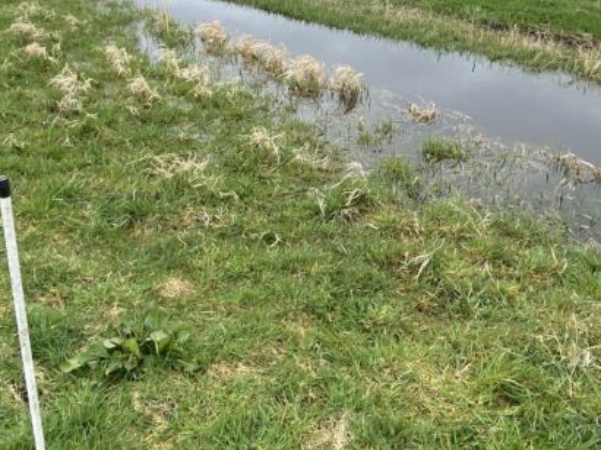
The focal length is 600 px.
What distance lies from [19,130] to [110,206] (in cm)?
306

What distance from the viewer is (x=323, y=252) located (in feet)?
22.2

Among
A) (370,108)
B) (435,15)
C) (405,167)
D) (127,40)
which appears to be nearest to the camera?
(405,167)

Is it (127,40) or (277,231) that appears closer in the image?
(277,231)

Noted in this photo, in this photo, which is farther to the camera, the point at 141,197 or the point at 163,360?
the point at 141,197

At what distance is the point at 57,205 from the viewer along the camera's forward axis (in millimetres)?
7633

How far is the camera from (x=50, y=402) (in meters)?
4.84

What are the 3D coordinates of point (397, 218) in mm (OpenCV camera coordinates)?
(1211, -144, 7377)

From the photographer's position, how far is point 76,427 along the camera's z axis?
459cm

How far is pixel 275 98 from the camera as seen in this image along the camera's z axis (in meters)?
11.9

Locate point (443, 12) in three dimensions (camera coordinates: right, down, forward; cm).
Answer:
(489, -723, 1897)

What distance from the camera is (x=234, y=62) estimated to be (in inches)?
570

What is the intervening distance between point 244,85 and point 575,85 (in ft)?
24.6

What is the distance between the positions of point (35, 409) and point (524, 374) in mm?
3542

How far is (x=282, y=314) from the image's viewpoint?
590 cm

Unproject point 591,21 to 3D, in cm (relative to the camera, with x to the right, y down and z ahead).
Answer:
(895, -623, 1680)

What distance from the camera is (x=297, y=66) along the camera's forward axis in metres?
12.7

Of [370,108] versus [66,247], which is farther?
[370,108]

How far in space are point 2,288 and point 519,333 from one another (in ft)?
15.5

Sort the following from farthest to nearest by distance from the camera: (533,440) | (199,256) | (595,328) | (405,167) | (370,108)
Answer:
(370,108) > (405,167) > (199,256) > (595,328) > (533,440)

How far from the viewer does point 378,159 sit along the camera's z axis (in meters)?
9.45

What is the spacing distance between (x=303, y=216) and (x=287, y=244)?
25.7 inches

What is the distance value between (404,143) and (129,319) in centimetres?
587
